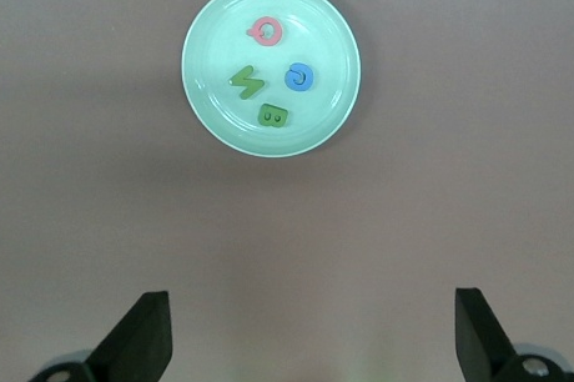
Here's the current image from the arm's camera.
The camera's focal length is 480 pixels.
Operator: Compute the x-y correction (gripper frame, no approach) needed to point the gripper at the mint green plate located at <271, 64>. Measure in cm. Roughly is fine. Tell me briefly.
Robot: It's 7 centimeters to the left and 8 centimeters up.
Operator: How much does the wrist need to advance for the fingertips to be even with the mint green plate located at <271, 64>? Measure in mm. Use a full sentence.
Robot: Ignoring sideways offset, the mint green plate located at <271, 64> is ahead of the fingertips along the approach axis by 405 millimeters.
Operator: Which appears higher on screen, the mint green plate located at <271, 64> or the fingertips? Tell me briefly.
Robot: The mint green plate located at <271, 64> is higher in the shot.
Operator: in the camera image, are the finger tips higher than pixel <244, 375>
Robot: Yes.
